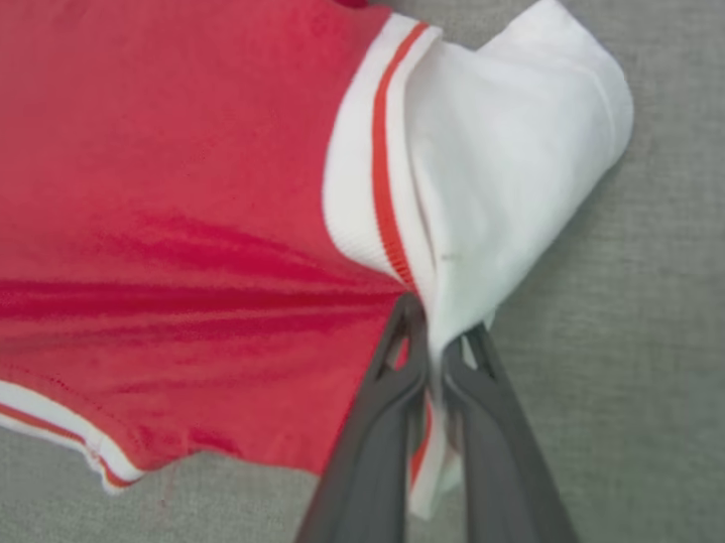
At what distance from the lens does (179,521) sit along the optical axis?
163mm

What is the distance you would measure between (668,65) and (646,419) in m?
0.110

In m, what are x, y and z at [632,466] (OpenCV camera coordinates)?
(0.074, 0.054, 0.125)

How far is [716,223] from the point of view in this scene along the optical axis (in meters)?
0.129

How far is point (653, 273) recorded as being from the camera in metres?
0.131

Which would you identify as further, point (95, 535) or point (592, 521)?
point (95, 535)

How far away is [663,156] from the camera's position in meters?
0.137

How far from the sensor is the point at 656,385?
12.6cm

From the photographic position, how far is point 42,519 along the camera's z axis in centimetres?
17.9

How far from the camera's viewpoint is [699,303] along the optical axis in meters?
0.127

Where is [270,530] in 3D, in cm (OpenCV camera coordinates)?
(-2.8, 7.9, 15.3)

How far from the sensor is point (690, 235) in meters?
0.131

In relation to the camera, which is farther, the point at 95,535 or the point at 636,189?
the point at 95,535

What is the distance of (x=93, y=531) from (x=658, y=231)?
8.10 inches

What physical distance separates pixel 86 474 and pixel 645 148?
211mm
